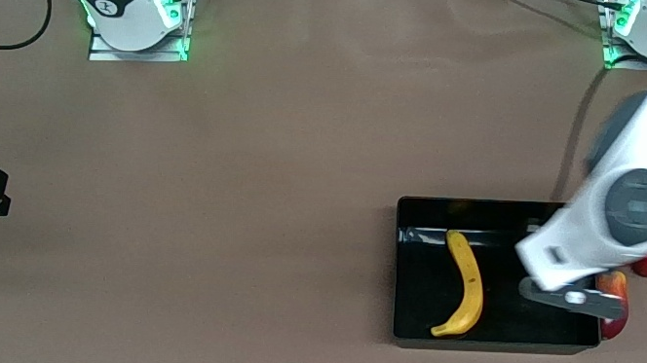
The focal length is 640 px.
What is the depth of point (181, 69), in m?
1.242
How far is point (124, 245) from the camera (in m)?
1.130
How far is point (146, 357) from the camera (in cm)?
106.4
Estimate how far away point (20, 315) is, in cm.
108.9
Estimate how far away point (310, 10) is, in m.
1.281
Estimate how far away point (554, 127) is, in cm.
120.6
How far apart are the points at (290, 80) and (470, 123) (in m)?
0.359
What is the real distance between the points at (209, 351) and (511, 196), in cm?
59.9
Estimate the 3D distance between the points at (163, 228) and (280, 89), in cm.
35.4
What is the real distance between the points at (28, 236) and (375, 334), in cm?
64.9
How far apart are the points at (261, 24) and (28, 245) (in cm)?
61.3
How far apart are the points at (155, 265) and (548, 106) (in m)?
0.787
